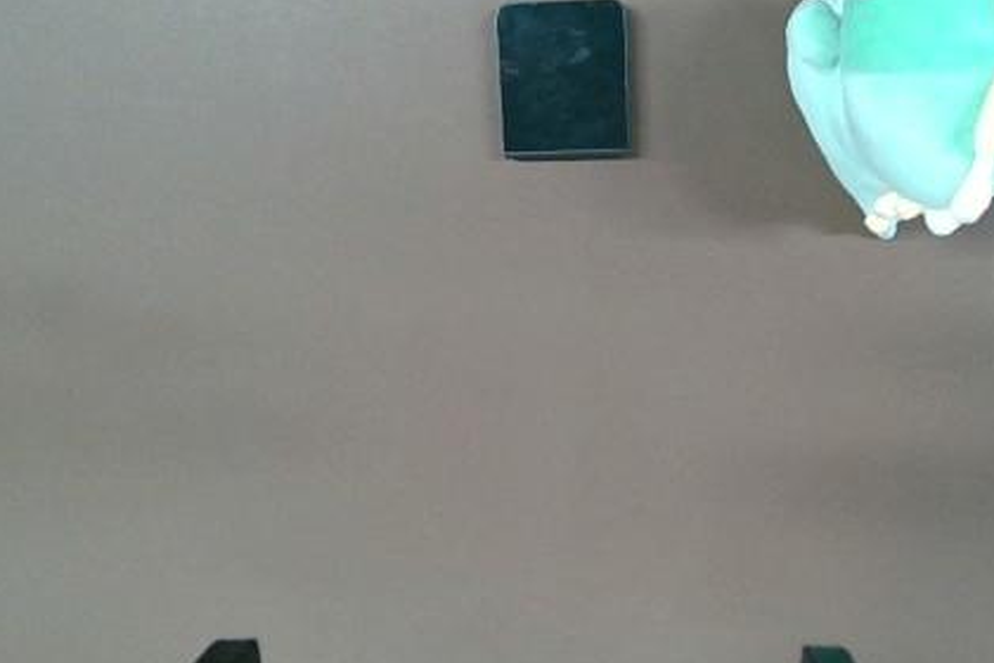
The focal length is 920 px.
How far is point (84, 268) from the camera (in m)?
0.57
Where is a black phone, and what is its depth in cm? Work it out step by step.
Position in the image: (564, 72)
Opposite edges: (560, 0), (567, 156)
Span in the image = sqrt((567 - 560)^2 + (156 - 0)^2) = 156 px
Real span: about 8.5 cm
Depth = focal length * real span / span in the image = 920 * 8.5 / 156 = 50.1 cm
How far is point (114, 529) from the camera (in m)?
0.61
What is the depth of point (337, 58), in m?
0.53
